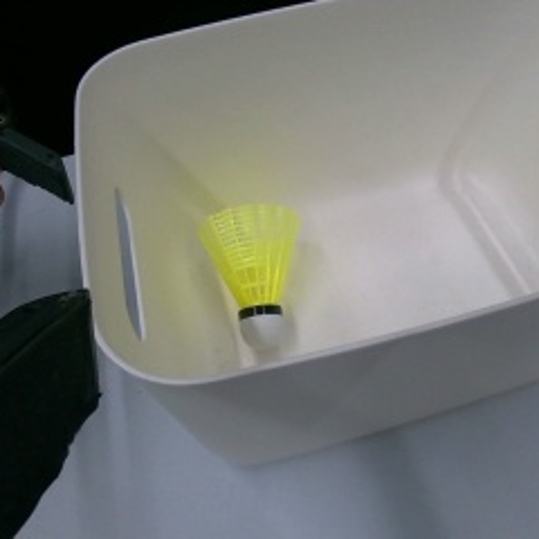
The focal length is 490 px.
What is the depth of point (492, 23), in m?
0.28
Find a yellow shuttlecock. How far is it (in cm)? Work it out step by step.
Pixel: (254, 270)
Edges: (249, 205), (249, 342)
Span in the image = 342 - 205 = 137 px
True span ≈ 8.2 cm
Distance = focal length · true span / span in the image = 490 · 8.2 / 137 = 29.3 cm
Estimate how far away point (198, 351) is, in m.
0.28
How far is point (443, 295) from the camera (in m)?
0.31
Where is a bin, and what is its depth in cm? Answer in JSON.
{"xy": [416, 90], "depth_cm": 30.8}
